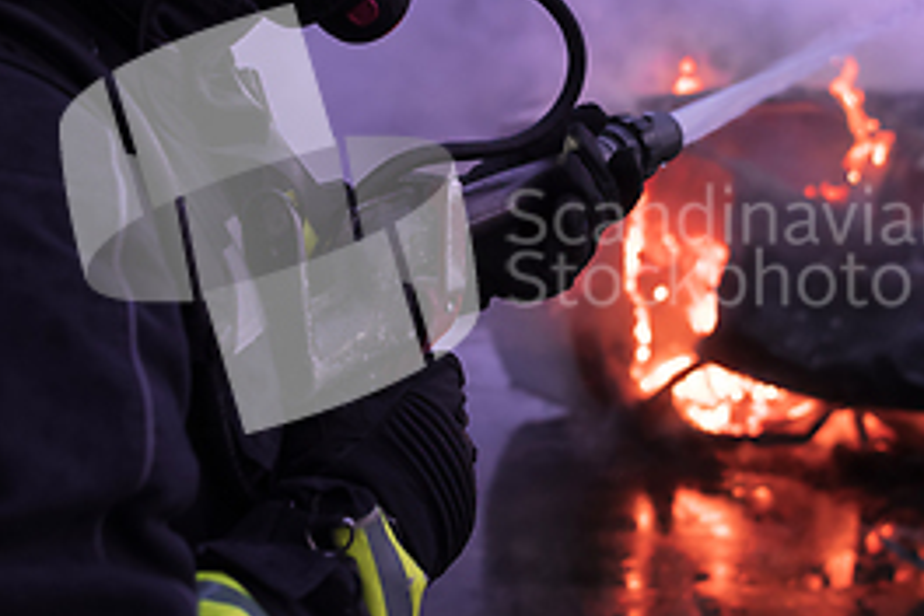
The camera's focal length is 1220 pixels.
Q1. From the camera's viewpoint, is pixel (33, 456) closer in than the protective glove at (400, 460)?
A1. yes

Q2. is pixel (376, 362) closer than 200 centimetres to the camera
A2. yes

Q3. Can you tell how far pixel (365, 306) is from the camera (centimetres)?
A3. 86.8 centimetres

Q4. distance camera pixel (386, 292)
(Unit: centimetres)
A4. 88.0 centimetres

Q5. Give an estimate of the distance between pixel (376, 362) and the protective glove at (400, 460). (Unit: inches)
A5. 2.9 inches

